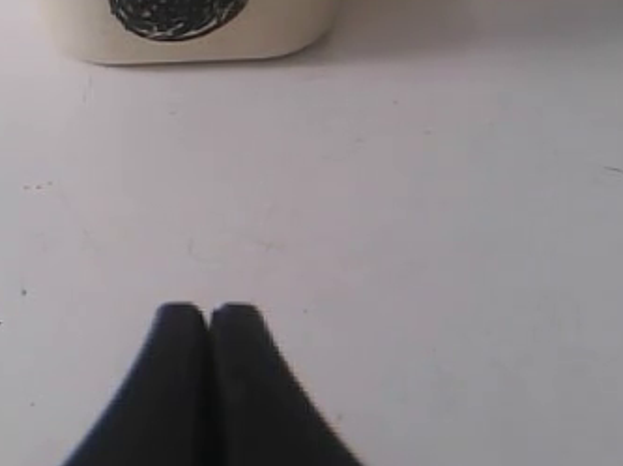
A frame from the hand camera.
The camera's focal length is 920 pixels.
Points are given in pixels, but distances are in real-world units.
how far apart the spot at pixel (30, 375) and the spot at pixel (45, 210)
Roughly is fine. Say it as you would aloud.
eight centimetres
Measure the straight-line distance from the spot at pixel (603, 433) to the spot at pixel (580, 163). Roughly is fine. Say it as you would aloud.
fourteen centimetres
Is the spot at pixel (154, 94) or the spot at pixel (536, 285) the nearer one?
the spot at pixel (536, 285)
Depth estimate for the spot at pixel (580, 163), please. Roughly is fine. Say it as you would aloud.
forty-two centimetres
